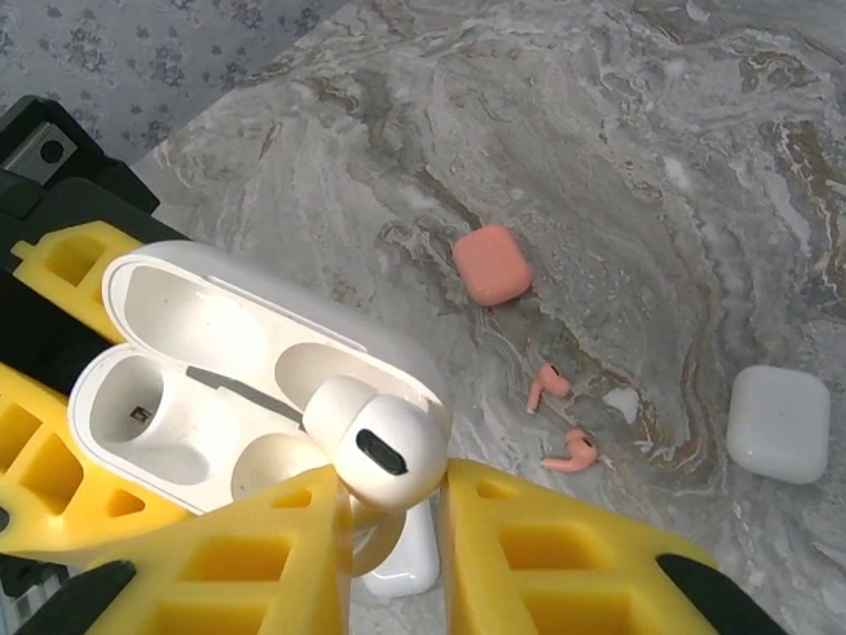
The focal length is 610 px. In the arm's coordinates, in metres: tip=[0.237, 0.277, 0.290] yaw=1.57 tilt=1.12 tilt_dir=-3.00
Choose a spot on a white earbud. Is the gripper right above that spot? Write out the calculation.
White earbud: at (383, 445)
Going straight down, the gripper lands at: (394, 493)
Offset right in the image ~ 0.004 m
Offset up in the image ~ 0.001 m
Image right, in the arm's axes = (cos(yaw), sin(yaw)) = (cos(1.57), sin(1.57)) = (0.001, 1.000)
Image up, in the arm's axes = (-sin(yaw), cos(yaw)) = (-1.000, 0.001)
Move = offset right * image right + offset up * image up = 0.004 * (0.001, 1.000) + 0.001 * (-1.000, 0.001) = (-0.001, 0.004) m
Goal = tip + move = (0.237, 0.277) + (-0.001, 0.004) = (0.236, 0.281) m
Length of the move = sqrt((-0.001)**2 + 0.004**2) = 0.004 m
Lined up (within 0.02 m)? 0.004 < 0.02, so yes
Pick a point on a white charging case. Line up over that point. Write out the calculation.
White charging case: at (189, 306)
Going straight down, the gripper lands at: (394, 493)
Offset right in the image ~ -0.027 m
Offset up in the image ~ 0.026 m
Image right, in the arm's axes = (cos(yaw), sin(yaw)) = (cos(1.57), sin(1.57)) = (0.001, 1.000)
Image up, in the arm's axes = (-sin(yaw), cos(yaw)) = (-1.000, 0.001)
Move = offset right * image right + offset up * image up = -0.027 * (0.001, 1.000) + 0.026 * (-1.000, 0.001) = (-0.026, -0.027) m
Goal = tip + move = (0.237, 0.277) + (-0.026, -0.027) = (0.211, 0.250) m
Length of the move = sqrt((-0.026)**2 + (-0.027)**2) = 0.037 m
Lined up already (within 0.02 m)? 0.037 >= 0.02, so no
